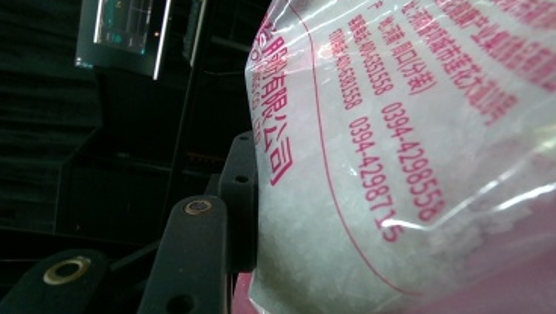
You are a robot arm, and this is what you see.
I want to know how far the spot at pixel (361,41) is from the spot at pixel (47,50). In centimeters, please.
about 205.1 centimeters
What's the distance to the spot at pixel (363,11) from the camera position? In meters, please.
about 0.096 meters
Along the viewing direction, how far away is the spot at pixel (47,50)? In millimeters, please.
about 1683 millimeters
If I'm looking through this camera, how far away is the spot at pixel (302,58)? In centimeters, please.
about 9.9 centimeters
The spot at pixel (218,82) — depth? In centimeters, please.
about 181.3 centimeters
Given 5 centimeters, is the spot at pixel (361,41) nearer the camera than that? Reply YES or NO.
NO
